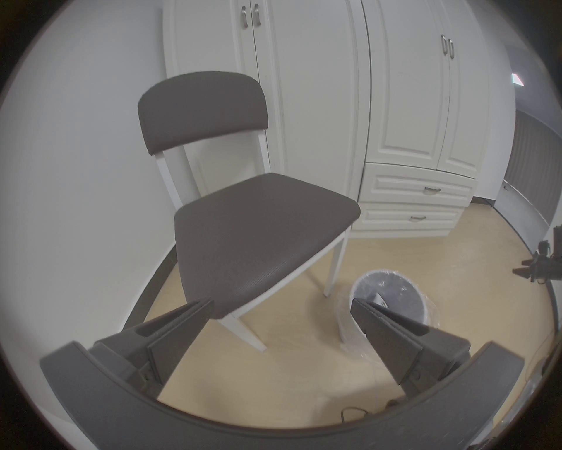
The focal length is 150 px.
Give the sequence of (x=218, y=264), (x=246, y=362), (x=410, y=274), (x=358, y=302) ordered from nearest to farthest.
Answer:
1. (x=358, y=302)
2. (x=218, y=264)
3. (x=246, y=362)
4. (x=410, y=274)

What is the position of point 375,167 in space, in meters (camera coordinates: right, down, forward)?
(0.399, -0.247, 0.549)

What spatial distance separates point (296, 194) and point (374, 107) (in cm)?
47.2

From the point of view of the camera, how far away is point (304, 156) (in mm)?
578

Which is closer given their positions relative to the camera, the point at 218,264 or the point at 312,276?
the point at 218,264

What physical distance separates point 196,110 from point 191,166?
386 mm

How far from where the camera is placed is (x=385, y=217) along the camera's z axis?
27.94 inches

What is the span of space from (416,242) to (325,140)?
822 millimetres

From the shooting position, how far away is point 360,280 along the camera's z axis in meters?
0.38

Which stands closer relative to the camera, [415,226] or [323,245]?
[323,245]

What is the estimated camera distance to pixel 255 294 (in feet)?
0.64

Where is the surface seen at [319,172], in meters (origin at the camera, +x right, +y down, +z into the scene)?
(0.165, -0.228, 0.614)

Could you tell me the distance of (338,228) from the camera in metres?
0.28

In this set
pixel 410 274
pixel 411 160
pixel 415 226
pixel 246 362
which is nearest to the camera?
pixel 246 362

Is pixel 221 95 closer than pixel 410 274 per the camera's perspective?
Yes

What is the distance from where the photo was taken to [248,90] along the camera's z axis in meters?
0.37

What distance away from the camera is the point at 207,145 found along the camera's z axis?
576 mm

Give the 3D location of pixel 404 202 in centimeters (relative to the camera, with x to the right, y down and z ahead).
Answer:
(62.1, -11.8, 62.1)

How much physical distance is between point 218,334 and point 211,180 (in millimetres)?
681

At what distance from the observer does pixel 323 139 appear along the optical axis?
20.75 inches

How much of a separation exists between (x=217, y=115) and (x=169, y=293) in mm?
818

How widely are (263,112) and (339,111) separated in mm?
276

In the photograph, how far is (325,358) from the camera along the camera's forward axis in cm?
40.3
